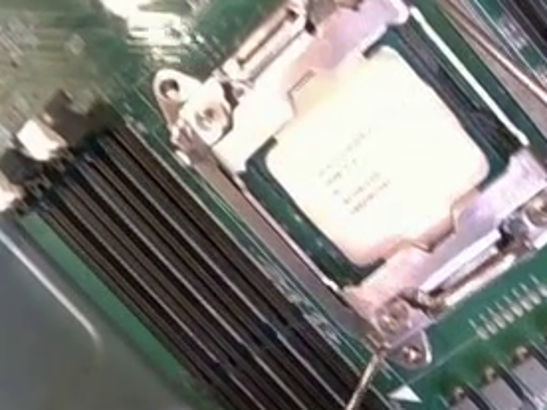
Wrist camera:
(1) Tell me if the small square cpu at pixel column 363, row 169 is beyond 40 cm from the camera. Reply YES or NO.
Solution: NO
(2) Compute the depth of the thin silvery cpu cover at pixel column 446, row 264 in camera coordinates. Reply in plain English.
Solution: In camera coordinates, the thin silvery cpu cover at pixel column 446, row 264 has a depth of 19.1 cm.
(3) How far off is the surface at column 8, row 40 from whoever took this picture? Reply in plain English.
Solution: From the viewpoint of this photo, the surface at column 8, row 40 is 21.0 cm away.
(4) Checking: how far is the surface at column 365, row 84 from my camera right now? Reply in plain English.
Solution: In this image, the depth of the surface at column 365, row 84 is roughly 18.3 cm.
(5) I need to know: is the surface at column 228, row 14 over 8 cm from the camera? Reply YES or NO.
Solution: YES
(6) How far away from the viewer does the surface at column 159, row 64 sit? Reply in plain English.
Solution: In this image, the depth of the surface at column 159, row 64 is roughly 20.2 cm.
